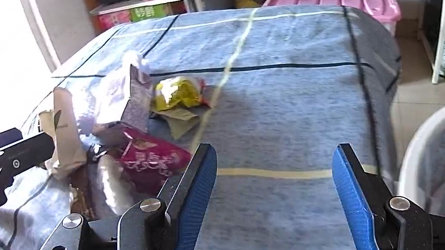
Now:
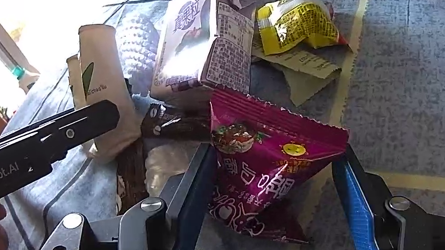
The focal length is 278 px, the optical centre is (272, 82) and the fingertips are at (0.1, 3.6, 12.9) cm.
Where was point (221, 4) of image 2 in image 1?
[132, 80]
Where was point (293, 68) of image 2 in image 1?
[171, 116]
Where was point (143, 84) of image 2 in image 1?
[87, 127]
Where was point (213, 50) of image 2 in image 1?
[127, 105]
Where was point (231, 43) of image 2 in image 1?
[136, 102]
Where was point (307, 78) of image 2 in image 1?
[179, 122]
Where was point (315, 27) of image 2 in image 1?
[187, 93]
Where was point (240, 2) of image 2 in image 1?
[143, 80]
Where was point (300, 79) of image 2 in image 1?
[176, 123]
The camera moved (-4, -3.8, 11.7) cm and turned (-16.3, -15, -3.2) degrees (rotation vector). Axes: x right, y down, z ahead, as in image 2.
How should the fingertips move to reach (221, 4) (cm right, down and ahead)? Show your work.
Same point in image 1: (132, 80)
Lens distortion: too large to triangulate
Depth ≈ 14.9 cm
Right of the camera ≈ -2.9 cm
Down from the camera ≈ -4.3 cm
From the fingertips = (right, down, depth) − fingertips = (-2.9, -4.3, 14.9) − (0.1, 3.6, 12.9) = (-3.0, -7.9, 2.0) cm
If I closed now, would that point be between the fingertips? no
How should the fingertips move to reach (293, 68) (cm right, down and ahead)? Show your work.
Same point in image 1: (171, 116)
Lens distortion: too large to triangulate
Depth ≈ 15.6 cm
Right of the camera = (x − centre x) × depth ÷ focal length = (293 − 272) × 15.6 ÷ 278 = 1.2 cm
Down from the camera = (y − centre y) × depth ÷ focal length = (68 − 82) × 15.6 ÷ 278 = -0.8 cm
From the fingertips = (right, down, depth) − fingertips = (1.2, -0.8, 15.6) − (0.1, 3.6, 12.9) = (1.1, -4.4, 2.7) cm
If I closed now, would that point be between the fingertips? no
